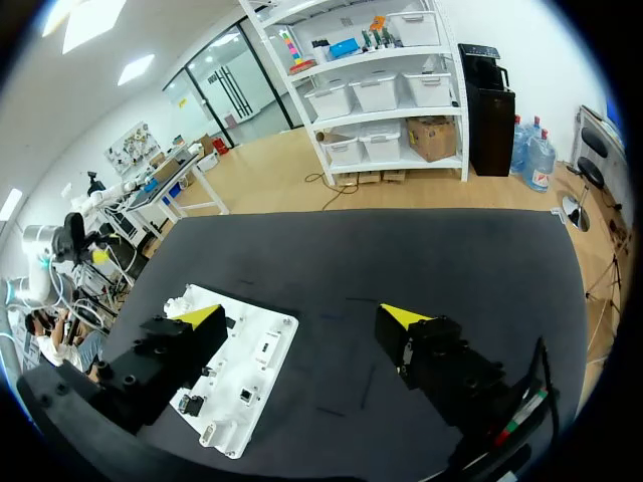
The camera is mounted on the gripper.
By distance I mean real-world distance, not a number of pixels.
Q1. need distance the spot at (297, 272) to the spot at (435, 131)
A1. about 52.2 inches

Q2. Quick one: depth of the spot at (238, 156)?
A2. about 127.7 inches

Q3. quick q: the spot at (435, 131) farther from cam than the spot at (275, 78)? True or false?
A3. false

Q4. Please compare the spot at (149, 104) and the spot at (270, 276) and say which is nearer to the camera.
A4. the spot at (270, 276)

Q5. What's the length of the vector from the spot at (270, 276) to the spot at (473, 213)?
A5. about 14.6 inches

Q6. Compute the depth of the spot at (473, 213) in camera coordinates.
A6. about 11.0 inches

Q7. Say the depth of the spot at (297, 272).
A7. about 13.8 inches

Q8. Give me the direct distance from the spot at (275, 78) to the spot at (238, 156).
A8. about 56.0 inches

